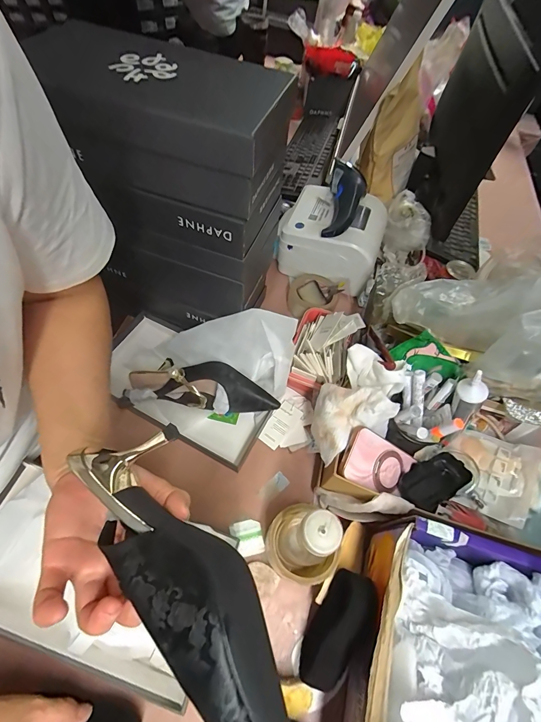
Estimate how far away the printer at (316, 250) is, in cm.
70.9
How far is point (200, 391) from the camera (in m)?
0.51
